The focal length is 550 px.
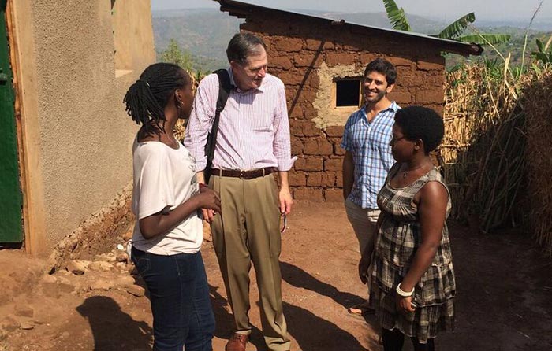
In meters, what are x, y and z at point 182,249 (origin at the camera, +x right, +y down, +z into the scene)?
(-0.43, 0.34, 2.52)

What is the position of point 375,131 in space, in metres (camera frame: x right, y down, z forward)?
(0.68, -0.31, 3.79)

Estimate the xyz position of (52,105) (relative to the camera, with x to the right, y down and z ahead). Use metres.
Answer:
(-1.83, -0.57, 4.53)

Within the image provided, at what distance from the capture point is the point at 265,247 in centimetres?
355

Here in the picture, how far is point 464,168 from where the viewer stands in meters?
7.26

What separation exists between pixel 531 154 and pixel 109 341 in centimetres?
503

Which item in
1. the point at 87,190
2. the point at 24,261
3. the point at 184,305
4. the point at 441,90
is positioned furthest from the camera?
the point at 441,90

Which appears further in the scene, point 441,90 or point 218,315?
point 441,90

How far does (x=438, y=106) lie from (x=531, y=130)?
4.72ft

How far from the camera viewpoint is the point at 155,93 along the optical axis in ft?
8.14

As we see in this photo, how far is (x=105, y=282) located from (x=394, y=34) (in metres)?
4.75

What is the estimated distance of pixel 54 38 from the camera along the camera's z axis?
15.0 feet

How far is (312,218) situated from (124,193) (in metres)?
2.48

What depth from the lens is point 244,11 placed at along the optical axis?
291 inches

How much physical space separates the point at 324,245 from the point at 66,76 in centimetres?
335

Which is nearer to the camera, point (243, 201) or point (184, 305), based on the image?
point (184, 305)

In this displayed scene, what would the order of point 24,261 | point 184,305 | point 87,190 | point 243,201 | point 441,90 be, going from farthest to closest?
point 441,90 > point 87,190 > point 24,261 > point 243,201 > point 184,305

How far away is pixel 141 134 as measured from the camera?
245cm

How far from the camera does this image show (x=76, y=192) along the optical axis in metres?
5.03

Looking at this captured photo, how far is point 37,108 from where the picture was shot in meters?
4.28

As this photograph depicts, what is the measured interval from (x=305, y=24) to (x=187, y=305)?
216 inches

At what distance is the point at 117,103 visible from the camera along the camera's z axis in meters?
6.22

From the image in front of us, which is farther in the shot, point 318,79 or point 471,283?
point 318,79
